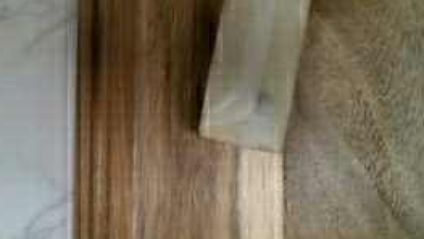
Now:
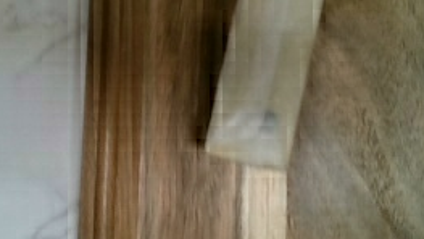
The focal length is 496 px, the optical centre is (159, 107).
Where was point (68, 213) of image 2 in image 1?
[63, 203]
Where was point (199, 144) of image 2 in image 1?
[193, 130]
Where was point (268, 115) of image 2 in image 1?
[261, 96]
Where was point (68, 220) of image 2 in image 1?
[63, 209]
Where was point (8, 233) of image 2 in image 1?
[2, 225]
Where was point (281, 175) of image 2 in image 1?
[277, 158]
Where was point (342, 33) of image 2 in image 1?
[336, 14]
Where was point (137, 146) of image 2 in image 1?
[131, 133]
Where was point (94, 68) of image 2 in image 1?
[85, 55]
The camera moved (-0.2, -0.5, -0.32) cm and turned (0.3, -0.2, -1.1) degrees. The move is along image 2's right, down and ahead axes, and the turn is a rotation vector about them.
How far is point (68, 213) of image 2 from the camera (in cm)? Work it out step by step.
Match in image 1: (63, 203)
Lens distortion: small
Corrected for the turn = (63, 203) rotated by (-0.3, 0.2, 1.1) degrees = (63, 204)
Shift in y = 204 - 213 = -9 px, too small to triangulate
Depth by eye ≈ 23.9 cm
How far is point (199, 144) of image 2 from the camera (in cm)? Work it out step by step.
Match in image 1: (193, 130)
Lens distortion: small
Corrected for the turn = (193, 130) rotated by (-0.3, 0.2, 1.1) degrees = (194, 133)
Shift in y = 133 - 144 = -11 px
Pixels from centre = 133 - 107 = 26 px
Depth = (focal length · move down - pixels from centre · move ahead) / shift = (496 · (-0.5) - 26 · (-0.32)) / (-11) = (-248 - (-8.32)) / (-11) = -239.68 / (-11) = 21.8 cm
